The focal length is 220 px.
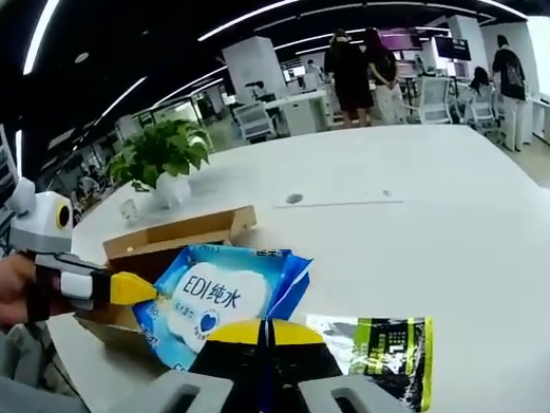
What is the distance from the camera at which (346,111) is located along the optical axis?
2523mm

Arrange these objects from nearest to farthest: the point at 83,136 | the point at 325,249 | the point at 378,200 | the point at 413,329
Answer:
the point at 413,329, the point at 325,249, the point at 378,200, the point at 83,136

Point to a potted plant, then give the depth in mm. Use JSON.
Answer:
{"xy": [160, 154], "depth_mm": 621}

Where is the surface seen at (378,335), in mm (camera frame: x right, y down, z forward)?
(121, 147, 207)

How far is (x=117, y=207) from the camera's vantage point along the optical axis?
1028 millimetres

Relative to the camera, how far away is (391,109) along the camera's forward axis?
88.09 inches

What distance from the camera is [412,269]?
267 mm

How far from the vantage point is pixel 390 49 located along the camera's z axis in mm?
2137

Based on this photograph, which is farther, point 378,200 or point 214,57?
point 214,57

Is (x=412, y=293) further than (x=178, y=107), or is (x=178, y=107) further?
(x=178, y=107)

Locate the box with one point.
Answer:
[176,237]

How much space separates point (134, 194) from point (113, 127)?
5.47 meters

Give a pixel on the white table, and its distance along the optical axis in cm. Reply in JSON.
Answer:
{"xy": [424, 218], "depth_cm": 34.1}

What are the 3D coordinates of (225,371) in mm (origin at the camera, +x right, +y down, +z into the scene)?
(-16, 55, 58)

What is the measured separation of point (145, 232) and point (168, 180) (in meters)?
0.25

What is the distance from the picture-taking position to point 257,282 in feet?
0.48

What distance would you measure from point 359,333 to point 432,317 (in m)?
0.10

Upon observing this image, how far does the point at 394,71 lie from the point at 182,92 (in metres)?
5.27

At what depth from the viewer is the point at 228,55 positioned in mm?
4574

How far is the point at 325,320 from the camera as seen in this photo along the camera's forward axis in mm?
247
